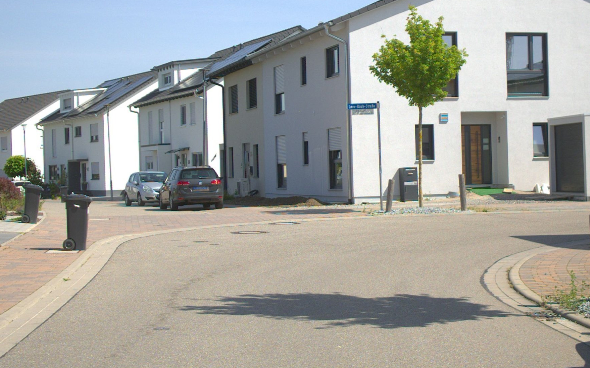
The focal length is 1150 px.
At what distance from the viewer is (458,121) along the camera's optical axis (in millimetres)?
38473

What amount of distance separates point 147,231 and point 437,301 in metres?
13.1

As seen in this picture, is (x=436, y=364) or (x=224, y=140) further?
(x=224, y=140)

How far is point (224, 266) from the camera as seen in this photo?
17.0 metres

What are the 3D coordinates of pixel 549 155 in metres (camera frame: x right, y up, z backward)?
(8.78, 0.99, -39.53)

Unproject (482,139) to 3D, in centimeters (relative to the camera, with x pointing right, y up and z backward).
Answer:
(647, 151, -3978)

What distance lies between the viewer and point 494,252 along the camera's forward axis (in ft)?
64.3

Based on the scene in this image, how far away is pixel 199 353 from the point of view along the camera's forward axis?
939 cm

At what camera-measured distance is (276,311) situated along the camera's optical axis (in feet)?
39.5

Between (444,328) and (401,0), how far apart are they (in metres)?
27.8

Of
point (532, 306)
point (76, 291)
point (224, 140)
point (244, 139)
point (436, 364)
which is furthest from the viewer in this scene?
point (224, 140)

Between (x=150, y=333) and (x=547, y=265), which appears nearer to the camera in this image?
(x=150, y=333)

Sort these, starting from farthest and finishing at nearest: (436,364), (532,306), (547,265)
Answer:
(547,265), (532,306), (436,364)

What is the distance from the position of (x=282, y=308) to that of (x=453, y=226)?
1396 centimetres

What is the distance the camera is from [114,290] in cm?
1410

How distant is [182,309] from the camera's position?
12.0 m

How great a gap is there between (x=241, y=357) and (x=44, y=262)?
9.05 metres

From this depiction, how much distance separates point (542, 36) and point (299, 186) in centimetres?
1129

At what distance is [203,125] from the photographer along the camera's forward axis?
6501 cm

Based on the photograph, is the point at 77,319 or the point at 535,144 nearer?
the point at 77,319

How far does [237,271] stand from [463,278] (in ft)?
10.5

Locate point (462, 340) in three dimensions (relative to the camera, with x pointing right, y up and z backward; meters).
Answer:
(1.48, -1.38, -10.14)

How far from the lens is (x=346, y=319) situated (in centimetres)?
1165
